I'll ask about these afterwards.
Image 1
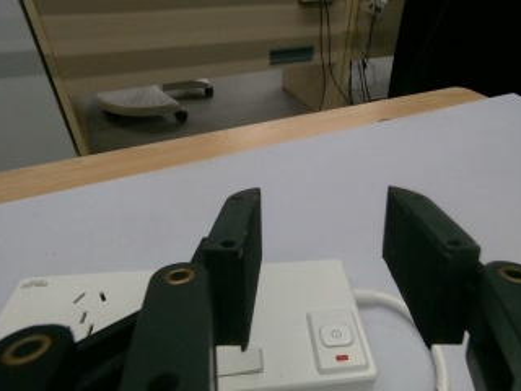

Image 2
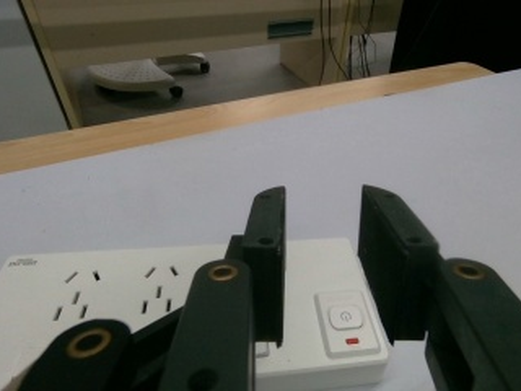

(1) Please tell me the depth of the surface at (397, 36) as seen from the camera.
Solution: 1444 mm.
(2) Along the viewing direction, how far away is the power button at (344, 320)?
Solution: 190 mm.
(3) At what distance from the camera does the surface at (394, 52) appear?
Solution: 1489 mm.
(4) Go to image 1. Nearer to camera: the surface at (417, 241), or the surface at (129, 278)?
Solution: The surface at (417, 241).
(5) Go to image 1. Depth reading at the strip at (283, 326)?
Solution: 209 mm.
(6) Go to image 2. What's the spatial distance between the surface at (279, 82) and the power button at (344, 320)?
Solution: 1846 mm.
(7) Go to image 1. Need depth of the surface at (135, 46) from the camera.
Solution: 1268 mm.
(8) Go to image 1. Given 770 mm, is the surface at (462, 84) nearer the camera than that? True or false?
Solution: False.
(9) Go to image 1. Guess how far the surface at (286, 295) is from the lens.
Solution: 227 mm.
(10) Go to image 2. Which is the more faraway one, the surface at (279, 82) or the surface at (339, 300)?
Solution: The surface at (279, 82).
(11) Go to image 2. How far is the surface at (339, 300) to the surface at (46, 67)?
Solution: 1366 mm.
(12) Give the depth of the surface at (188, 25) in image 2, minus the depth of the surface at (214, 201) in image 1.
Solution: 962 mm.
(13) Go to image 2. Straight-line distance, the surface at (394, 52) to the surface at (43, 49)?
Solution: 1324 mm.
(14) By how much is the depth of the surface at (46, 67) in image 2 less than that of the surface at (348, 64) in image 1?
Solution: 415 mm.
